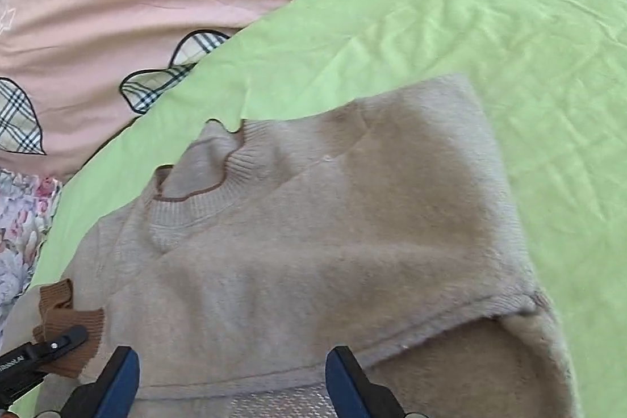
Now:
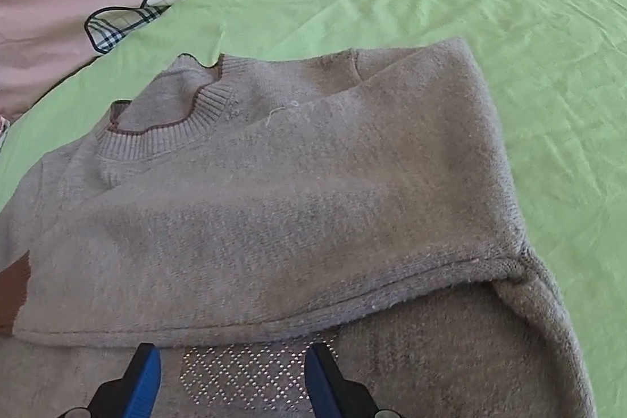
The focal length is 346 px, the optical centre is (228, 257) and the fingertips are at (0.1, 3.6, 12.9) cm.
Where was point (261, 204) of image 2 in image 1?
[304, 257]
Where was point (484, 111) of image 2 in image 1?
[487, 151]
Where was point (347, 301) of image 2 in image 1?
[381, 342]
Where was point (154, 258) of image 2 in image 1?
[210, 314]
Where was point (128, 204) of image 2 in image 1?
[187, 265]
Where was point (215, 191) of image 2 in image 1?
[264, 249]
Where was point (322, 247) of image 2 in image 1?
[358, 293]
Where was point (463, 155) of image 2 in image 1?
[471, 198]
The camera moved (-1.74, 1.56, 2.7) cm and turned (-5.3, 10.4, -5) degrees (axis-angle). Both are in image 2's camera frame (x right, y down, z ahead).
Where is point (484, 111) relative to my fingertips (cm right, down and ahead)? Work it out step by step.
Match in image 1: (487, 151)
Lens distortion: too large to triangulate
Estimated depth ≈ 12.1 cm
Right of the camera ≈ 12.3 cm
Down from the camera ≈ -7.0 cm
Offset = (right, down, depth) - fingertips = (12.3, -7.0, 12.1) - (0.1, 3.6, 12.9) = (12.2, -10.6, -0.8) cm
Would the fingertips close on that exact spot? no
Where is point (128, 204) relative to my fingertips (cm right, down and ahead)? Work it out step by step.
Match in image 1: (187, 265)
Lens distortion: too large to triangulate
Estimated depth ≈ 22.7 cm
Right of the camera ≈ -6.9 cm
Down from the camera ≈ -3.6 cm
Offset = (right, down, depth) - fingertips = (-6.9, -3.6, 22.7) - (0.1, 3.6, 12.9) = (-7.0, -7.2, 9.8) cm
Would the fingertips close on that exact spot? no
